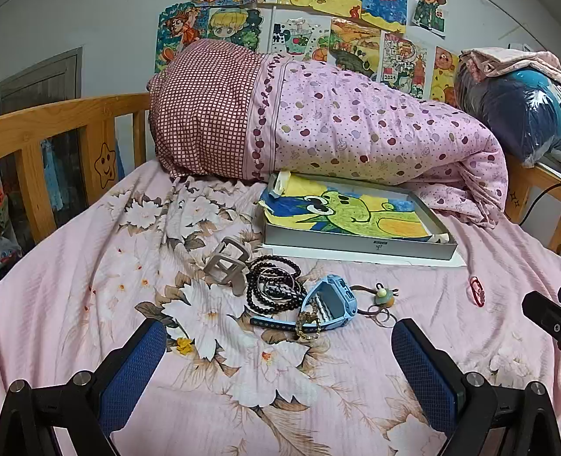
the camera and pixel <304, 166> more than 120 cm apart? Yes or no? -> No
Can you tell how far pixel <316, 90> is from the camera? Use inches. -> 22.6 in or so.
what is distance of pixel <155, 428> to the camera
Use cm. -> About 14.5 cm.
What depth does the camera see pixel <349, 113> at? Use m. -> The depth is 0.545 m.
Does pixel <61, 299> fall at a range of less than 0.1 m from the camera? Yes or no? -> No
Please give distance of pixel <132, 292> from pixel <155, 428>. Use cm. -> I'd say 16.3 cm.
